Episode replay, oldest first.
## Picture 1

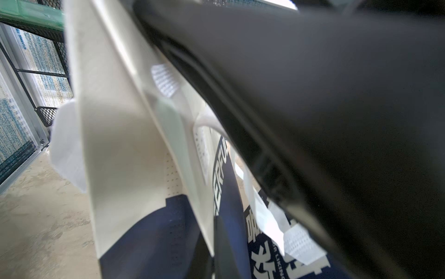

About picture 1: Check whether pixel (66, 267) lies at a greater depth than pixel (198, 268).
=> Yes.
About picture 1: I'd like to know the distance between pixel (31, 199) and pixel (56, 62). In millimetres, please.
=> 276 millimetres.
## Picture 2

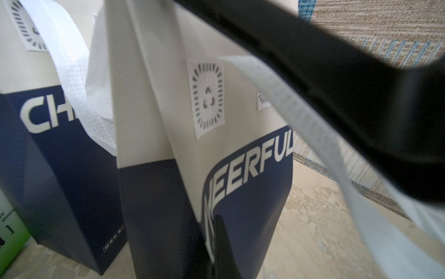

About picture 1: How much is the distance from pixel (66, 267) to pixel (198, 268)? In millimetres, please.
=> 294 millimetres.
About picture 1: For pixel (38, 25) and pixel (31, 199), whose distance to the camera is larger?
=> Pixel (31, 199).
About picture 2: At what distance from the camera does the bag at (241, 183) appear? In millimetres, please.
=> 96 millimetres.
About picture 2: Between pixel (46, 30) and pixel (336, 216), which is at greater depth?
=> Pixel (336, 216).
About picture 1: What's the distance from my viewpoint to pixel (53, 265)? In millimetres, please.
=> 224 millimetres.
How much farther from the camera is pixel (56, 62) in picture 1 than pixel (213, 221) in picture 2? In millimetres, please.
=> 273 millimetres.
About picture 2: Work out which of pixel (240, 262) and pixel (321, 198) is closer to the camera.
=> Pixel (240, 262).
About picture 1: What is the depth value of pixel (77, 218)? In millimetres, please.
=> 276 millimetres.
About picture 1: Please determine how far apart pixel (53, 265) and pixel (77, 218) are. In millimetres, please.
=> 65 millimetres.
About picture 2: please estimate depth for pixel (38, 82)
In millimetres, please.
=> 95 millimetres.
